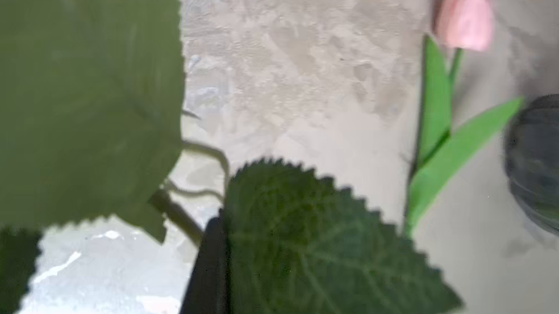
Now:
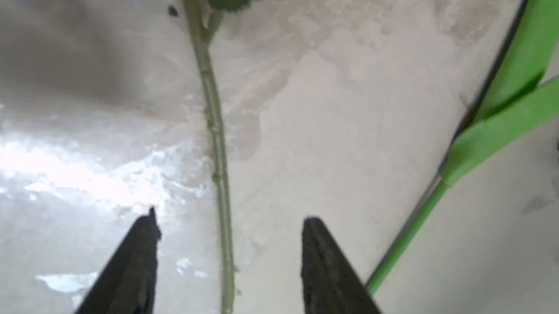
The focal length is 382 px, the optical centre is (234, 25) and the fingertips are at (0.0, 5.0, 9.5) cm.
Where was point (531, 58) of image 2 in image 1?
[438, 120]
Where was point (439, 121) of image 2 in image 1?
[389, 175]
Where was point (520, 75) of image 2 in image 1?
[434, 133]
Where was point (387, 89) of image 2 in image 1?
[340, 155]
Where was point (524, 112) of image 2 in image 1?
[445, 159]
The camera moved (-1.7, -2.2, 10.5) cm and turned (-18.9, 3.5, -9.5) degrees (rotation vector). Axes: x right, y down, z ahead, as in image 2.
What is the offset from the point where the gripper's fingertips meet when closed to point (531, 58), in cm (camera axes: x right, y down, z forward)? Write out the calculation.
Match in image 1: (438, 120)
Lens distortion: small
Without the rotation = (438, 120) rotated by (18.9, -3.5, 9.5) degrees = (395, 20)
Disparity in x = 395 - 531 = -136 px
Pixels from centre = 395 - 234 = 161 px
Depth = (focal length * move right - pixels from centre * move ahead) / disparity = (382 * (-1.7) - 161 * 10.5) / (-136) = (-649.4 - 1690.5) / (-136) = -2339.9 / (-136) = 17.2 cm
Right of the camera = (x - centre x) * depth / focal length = (531 - 234) * 17.2 / 382 = 13.4 cm
Down from the camera = (y - centre y) * depth / focal length = (58 - 25) * 17.2 / 382 = 1.5 cm
From the fingertips = (right, down, depth) - fingertips = (13.4, 1.5, 17.2) - (0.0, 5.0, 9.5) = (13.4, -3.5, 7.7) cm
Would closing now pinch that exact spot? no
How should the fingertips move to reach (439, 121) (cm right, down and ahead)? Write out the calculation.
Match in image 1: (389, 175)
Lens distortion: small
Without the rotation = (389, 175) rotated by (18.9, -3.5, 9.5) degrees = (338, 60)
Disparity in x = 338 - 439 = -101 px
Pixels from centre = 338 - 234 = 104 px
Depth = (focal length * move right - pixels from centre * move ahead) / disparity = (382 * (-1.7) - 104 * 10.5) / (-101) = (-649.4 - 1092) / (-101) = -1741.4 / (-101) = 17.2 cm
Right of the camera ≈ 9.2 cm
Down from the camera ≈ 4.0 cm
From the fingertips = (right, down, depth) - fingertips = (9.2, 4.0, 17.2) - (0.0, 5.0, 9.5) = (9.2, -1.0, 7.7) cm
Would closing now pinch that exact spot? no
